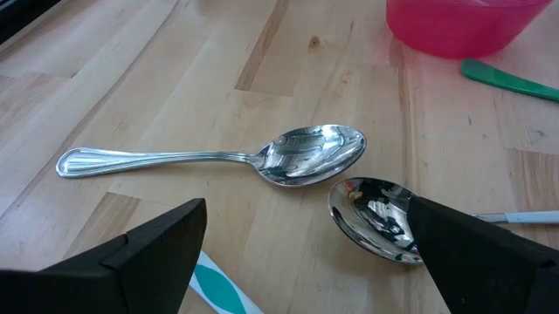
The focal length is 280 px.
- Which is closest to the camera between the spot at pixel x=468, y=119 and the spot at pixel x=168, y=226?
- Looks like the spot at pixel x=168, y=226.
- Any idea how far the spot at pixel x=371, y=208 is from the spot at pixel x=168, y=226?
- About 9.1 cm apart.
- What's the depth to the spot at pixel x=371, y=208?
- I'd estimate 13.2 cm.
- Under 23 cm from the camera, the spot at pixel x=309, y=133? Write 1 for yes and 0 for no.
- 1
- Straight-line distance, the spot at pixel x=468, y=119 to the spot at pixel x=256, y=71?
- roughly 15.2 cm
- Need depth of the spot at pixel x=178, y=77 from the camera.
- The camera is 21.9 cm from the spot at pixel x=178, y=77.
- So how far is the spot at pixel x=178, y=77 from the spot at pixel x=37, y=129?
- Estimated: 10.2 cm.
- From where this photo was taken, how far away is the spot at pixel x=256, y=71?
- I'd say 21.9 cm.
